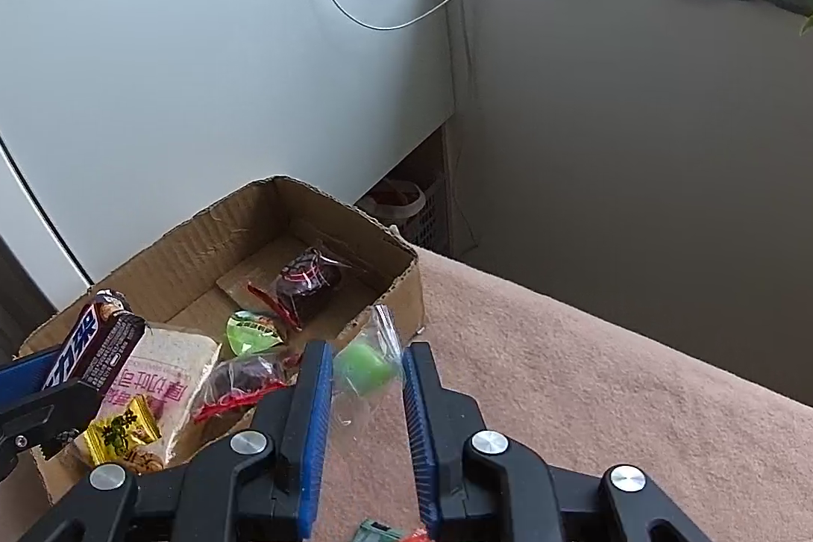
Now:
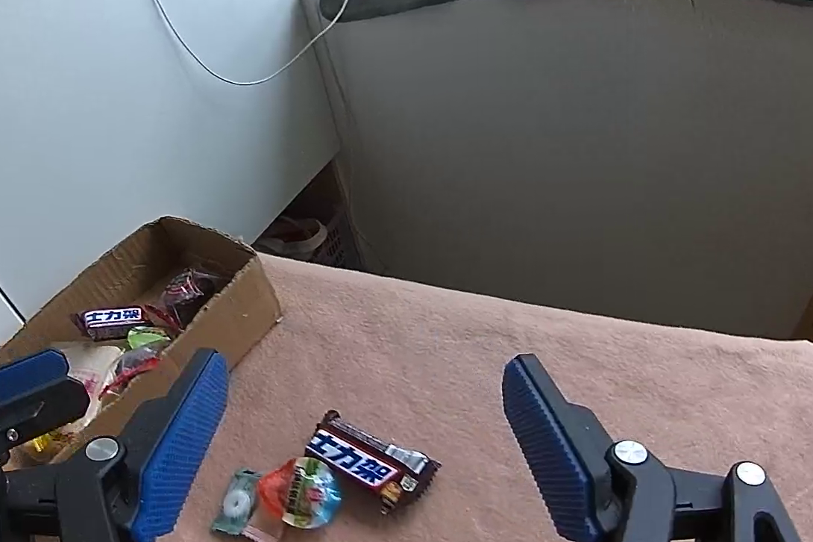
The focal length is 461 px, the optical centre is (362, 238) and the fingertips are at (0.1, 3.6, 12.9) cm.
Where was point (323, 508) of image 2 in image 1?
out of view
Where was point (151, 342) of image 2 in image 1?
[263, 346]
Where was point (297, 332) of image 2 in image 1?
[443, 351]
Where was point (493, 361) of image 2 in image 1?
[660, 423]
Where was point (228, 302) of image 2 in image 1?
[381, 311]
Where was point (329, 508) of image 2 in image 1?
out of view
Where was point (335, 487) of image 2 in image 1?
out of view
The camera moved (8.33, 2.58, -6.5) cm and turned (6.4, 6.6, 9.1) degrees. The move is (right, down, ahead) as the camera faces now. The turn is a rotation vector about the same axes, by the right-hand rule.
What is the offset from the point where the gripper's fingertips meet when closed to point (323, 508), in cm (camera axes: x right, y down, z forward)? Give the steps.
Same point in image 1: out of view, so can't triangulate
Depth: about 22.1 cm
Right of the camera: about -2.1 cm
Down from the camera: about 14.8 cm
From the fingertips = (right, down, depth) - fingertips = (-2.1, 14.8, 22.1) - (0.1, 3.6, 12.9) = (-2.2, 11.2, 9.2) cm
Between the fingers? no
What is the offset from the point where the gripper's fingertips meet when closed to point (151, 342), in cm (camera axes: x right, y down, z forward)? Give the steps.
Same point in image 1: (263, 346)
Lens distortion: noticeable, but triangulation still works here
Corrected for the turn = (263, 346) rotated by (-6.4, -6.6, -9.1) degrees = (225, 426)
Disparity in y = 426 - 342 = 84 px
Pixels from centre = 426 - 238 = 188 px
Depth = (focal length * move down - pixels from centre * move ahead) / disparity = (461 * 2.58 - 188 * (-6.5)) / 84 = (1189.38 - (-1222)) / 84 = 2411.38 / 84 = 28.7 cm
Right of the camera: about -14.4 cm
Down from the camera: about 7.1 cm
From the fingertips = (right, down, depth) - fingertips = (-14.4, 7.1, 28.7) - (0.1, 3.6, 12.9) = (-14.5, 3.5, 15.8) cm
Between the fingers? no
